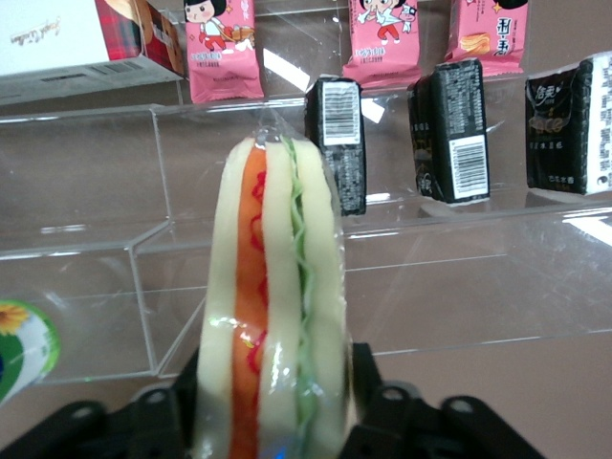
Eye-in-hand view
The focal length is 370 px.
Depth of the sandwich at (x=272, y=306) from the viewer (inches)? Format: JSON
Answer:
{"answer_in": 5.2}
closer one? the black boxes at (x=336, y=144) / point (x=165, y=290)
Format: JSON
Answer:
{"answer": "black boxes at (x=336, y=144)"}
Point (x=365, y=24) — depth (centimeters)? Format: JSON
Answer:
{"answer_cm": 25.3}
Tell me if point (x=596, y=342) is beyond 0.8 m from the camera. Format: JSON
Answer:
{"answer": false}
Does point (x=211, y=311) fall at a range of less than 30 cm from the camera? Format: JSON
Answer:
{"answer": true}
